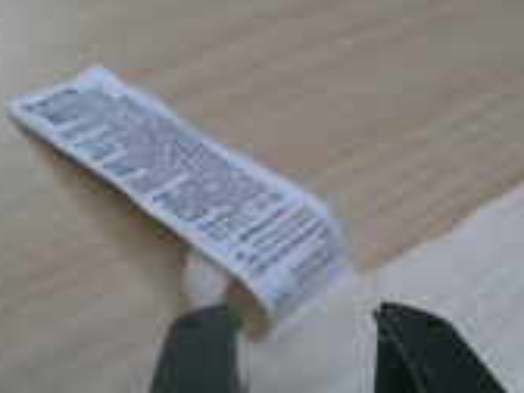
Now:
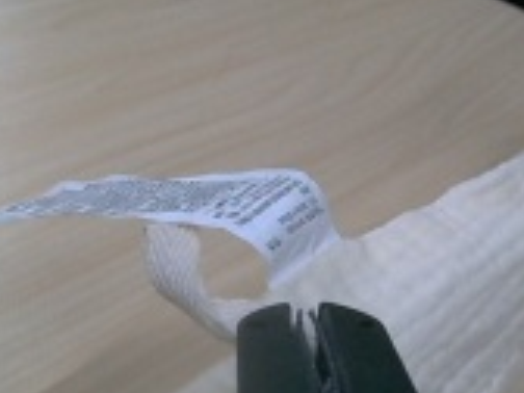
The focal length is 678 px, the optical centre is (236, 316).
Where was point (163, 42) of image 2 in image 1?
out of view
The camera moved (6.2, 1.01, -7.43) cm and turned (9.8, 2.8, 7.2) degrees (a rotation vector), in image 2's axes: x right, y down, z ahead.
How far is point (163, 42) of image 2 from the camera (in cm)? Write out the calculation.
In image 1: out of view, so can't triangulate
Depth ≈ 39.4 cm
